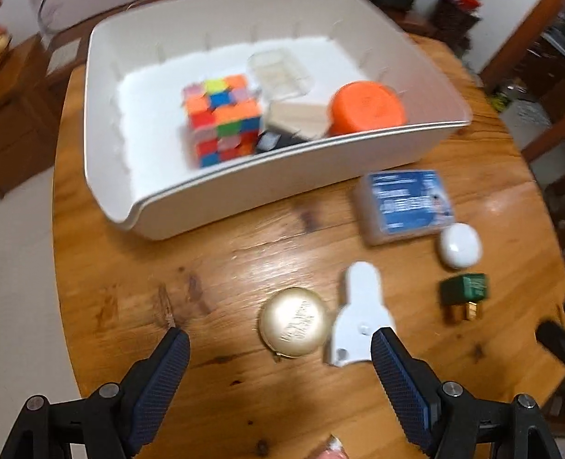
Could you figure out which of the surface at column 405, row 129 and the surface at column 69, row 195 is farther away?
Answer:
The surface at column 69, row 195.
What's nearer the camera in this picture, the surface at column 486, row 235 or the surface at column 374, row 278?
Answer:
The surface at column 374, row 278.
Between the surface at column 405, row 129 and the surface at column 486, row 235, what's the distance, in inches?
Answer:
Approx. 7.5 inches.
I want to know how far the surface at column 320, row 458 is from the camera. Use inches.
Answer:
Approx. 6.4 inches.
